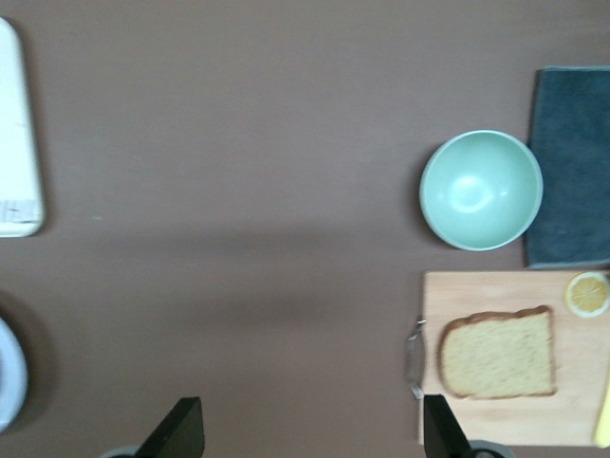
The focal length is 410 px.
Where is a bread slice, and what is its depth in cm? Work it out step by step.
Position in the image: (497, 353)
Edge pixels: (438, 360), (553, 349)
Size in pixels = √((553 − 438)² + (360 − 349)²) = 116 px
Physical size ≈ 14.7 cm
Distance from the camera = focal length × physical size / size in pixels = 410 × 14.7 / 116 = 52.0 cm
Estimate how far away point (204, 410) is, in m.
0.558
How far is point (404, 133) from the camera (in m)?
0.498
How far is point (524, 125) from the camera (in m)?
0.493
